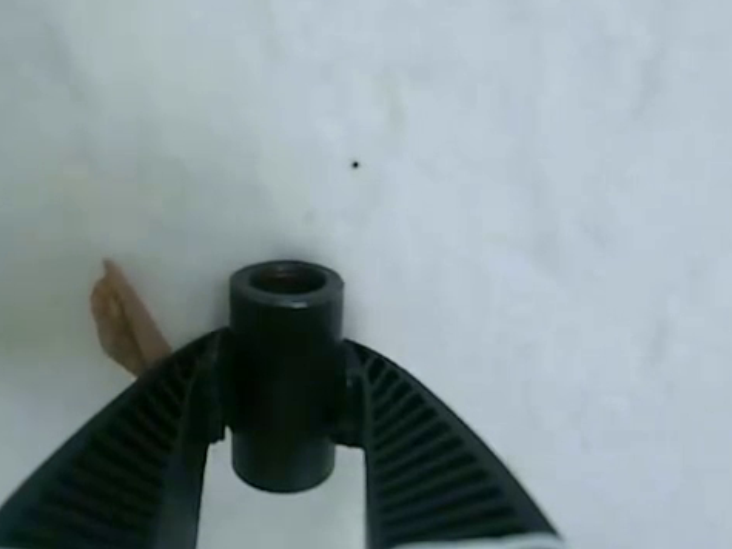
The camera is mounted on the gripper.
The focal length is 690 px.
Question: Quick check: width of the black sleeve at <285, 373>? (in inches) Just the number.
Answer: 0.7

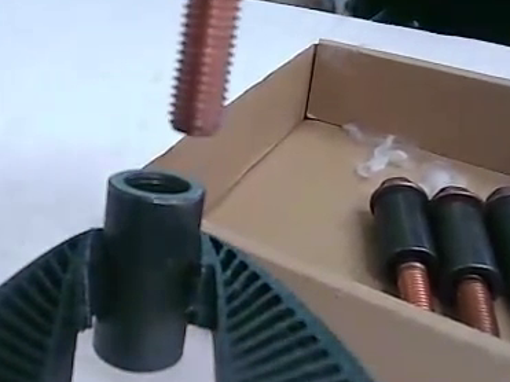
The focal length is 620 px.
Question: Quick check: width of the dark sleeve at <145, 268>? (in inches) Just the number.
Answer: 0.9

